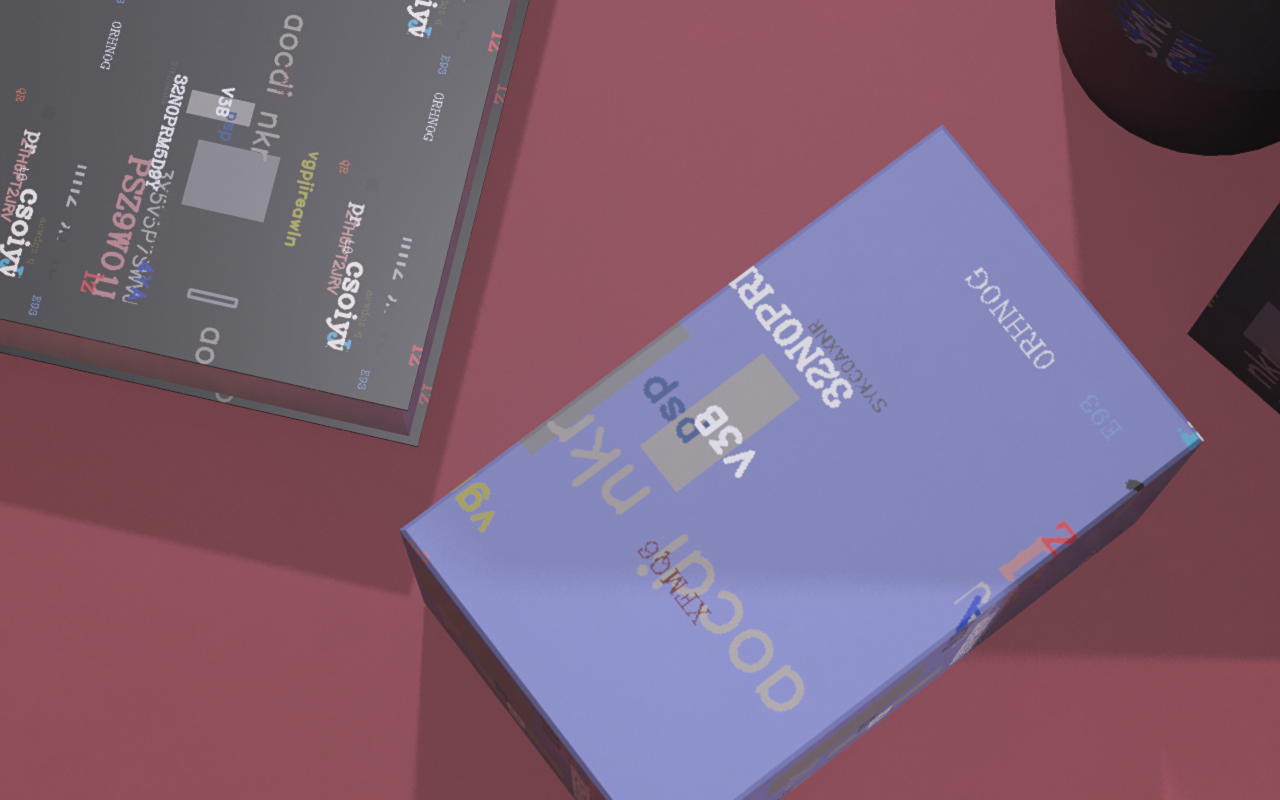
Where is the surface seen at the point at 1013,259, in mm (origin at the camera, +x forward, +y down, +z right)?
(547, -24, 63)

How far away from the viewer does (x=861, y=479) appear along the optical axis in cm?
53.8

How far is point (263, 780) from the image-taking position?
0.599m

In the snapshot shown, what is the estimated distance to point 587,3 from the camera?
2.082 feet

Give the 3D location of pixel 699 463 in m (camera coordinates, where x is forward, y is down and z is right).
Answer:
(0.538, 0.011, 0.010)

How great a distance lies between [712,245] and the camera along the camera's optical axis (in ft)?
2.046

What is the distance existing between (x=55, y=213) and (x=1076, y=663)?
207 mm

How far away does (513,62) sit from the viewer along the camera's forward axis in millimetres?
631

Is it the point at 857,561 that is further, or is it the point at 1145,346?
the point at 1145,346

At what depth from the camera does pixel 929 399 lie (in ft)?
1.775

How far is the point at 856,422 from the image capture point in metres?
0.540

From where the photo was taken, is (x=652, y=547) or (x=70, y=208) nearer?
(x=652, y=547)

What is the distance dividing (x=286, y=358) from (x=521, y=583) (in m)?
0.078

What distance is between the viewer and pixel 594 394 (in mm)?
541

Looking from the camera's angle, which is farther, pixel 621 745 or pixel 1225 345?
pixel 1225 345

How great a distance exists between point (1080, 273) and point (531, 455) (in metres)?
0.137

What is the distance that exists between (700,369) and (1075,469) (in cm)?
6.5

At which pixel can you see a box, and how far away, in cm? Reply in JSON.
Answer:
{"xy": [801, 497], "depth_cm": 53.7}
